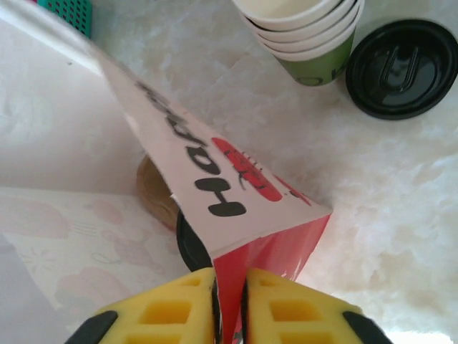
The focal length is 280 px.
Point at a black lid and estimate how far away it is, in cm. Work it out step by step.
Position in the image: (403, 67)
Edges: (402, 21), (402, 119)
Size in the image = 119 − 21 = 98 px
Real size ≈ 8.9 cm
Distance from the camera = focal length × real size ÷ size in the image = 280 × 8.9 ÷ 98 = 25.4 cm
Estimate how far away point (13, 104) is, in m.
0.191
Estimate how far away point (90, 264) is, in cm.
20.8
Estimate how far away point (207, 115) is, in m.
0.372
